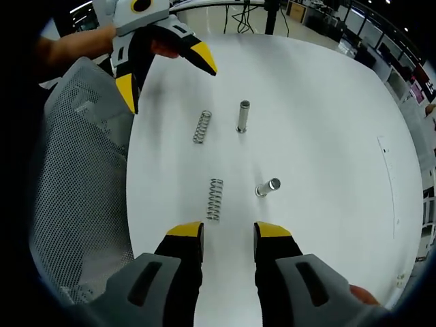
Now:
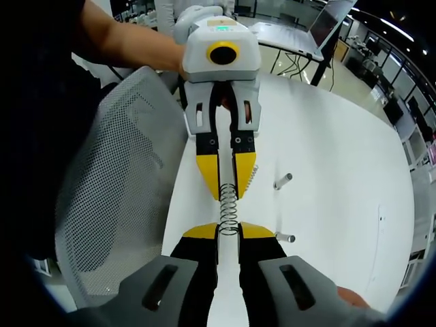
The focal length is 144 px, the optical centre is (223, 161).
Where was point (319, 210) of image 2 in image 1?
[308, 148]
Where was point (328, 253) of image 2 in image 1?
[338, 201]
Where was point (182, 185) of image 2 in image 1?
[135, 159]
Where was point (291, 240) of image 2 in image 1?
[276, 186]
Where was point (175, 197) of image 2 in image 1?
[130, 174]
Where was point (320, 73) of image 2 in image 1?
[273, 23]
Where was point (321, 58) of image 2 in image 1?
[262, 1]
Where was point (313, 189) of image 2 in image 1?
[292, 124]
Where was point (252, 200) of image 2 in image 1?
[214, 152]
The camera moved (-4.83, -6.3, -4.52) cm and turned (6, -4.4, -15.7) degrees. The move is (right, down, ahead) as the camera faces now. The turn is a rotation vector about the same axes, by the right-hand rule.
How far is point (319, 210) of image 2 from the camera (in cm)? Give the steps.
In image 1: (308, 148)
Lens distortion: too large to triangulate
Depth by eye ≈ 23.5 cm
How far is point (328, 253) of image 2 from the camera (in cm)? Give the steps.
In image 1: (338, 201)
Lens distortion: too large to triangulate
Depth by eye ≈ 19.1 cm
